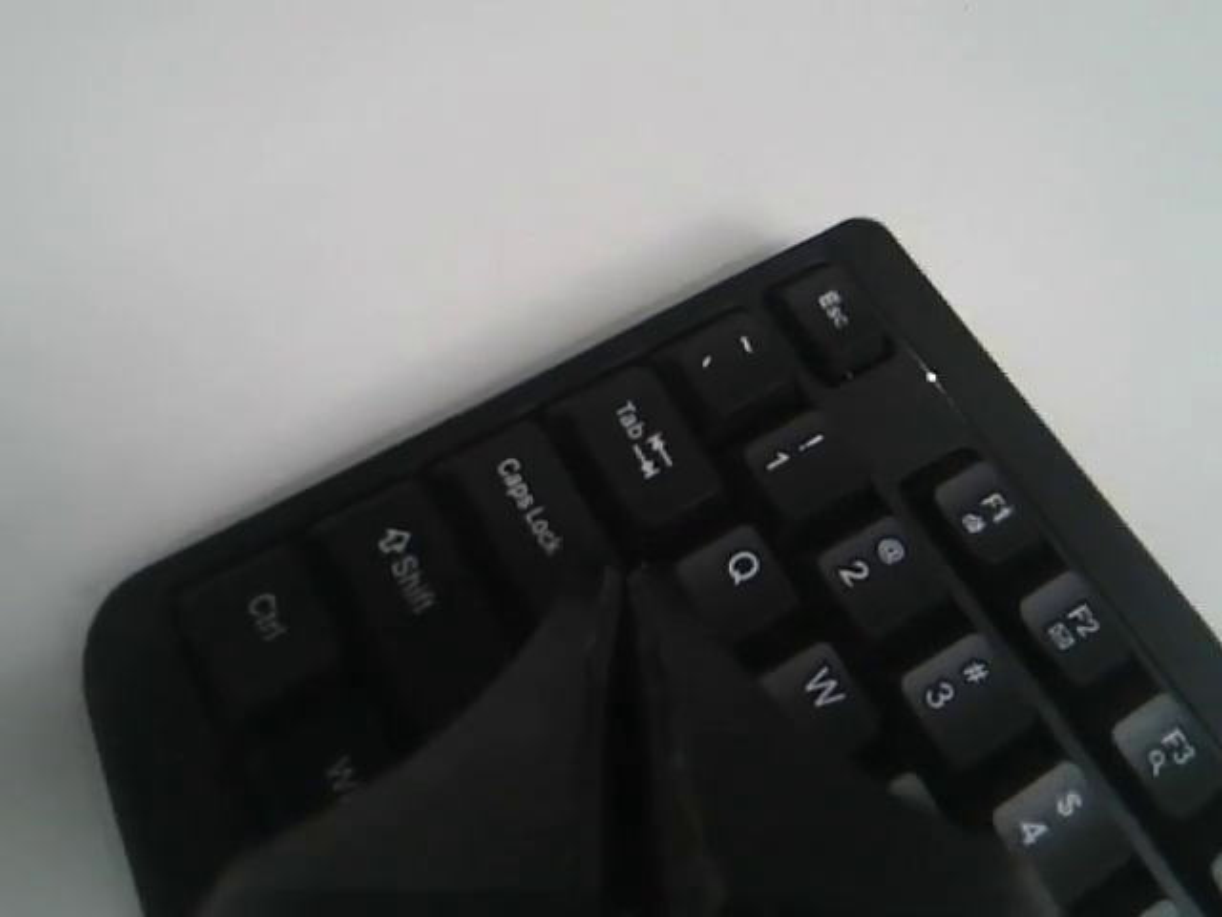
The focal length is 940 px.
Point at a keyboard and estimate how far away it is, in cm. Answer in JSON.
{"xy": [799, 440], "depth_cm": 14.0}
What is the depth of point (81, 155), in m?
0.171
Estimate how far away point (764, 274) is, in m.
0.155
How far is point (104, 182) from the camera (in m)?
0.169
